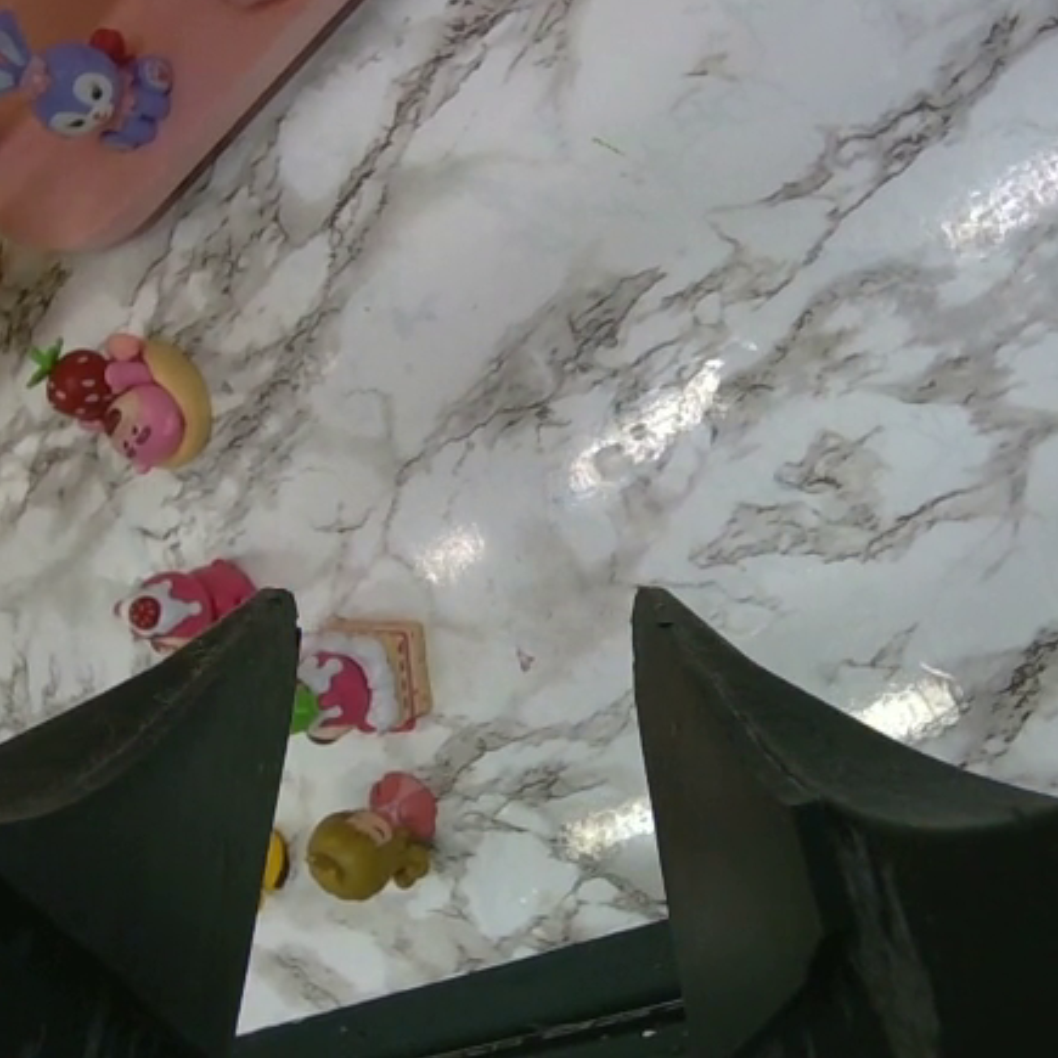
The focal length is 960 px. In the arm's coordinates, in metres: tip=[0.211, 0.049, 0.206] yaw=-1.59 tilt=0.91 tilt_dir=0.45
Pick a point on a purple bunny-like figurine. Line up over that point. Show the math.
Purple bunny-like figurine: pixel (91, 86)
Spot straight below the gripper: (776, 499)
Offset right in the picture ≈ -0.240 m
Offset up in the picture ≈ 0.154 m
Picture right, in the arm's axes = (cos(yaw), sin(yaw)) = (cos(-1.59), sin(-1.59)) = (-0.019, -1.000)
Picture up, in the arm's axes = (-sin(yaw), cos(yaw)) = (1.000, -0.019)
Move = offset right · picture right + offset up · picture up = -0.240 · (-0.019, -1.000) + 0.154 · (1.000, -0.019) = (0.159, 0.237) m
New position = tip + move = (0.211, 0.049) + (0.159, 0.237) = (0.370, 0.286) m
Length of the move = √(0.159² + 0.237²) = 0.285 m
Lined up already (within 0.02 m)? 0.285 ≥ 0.02, so no
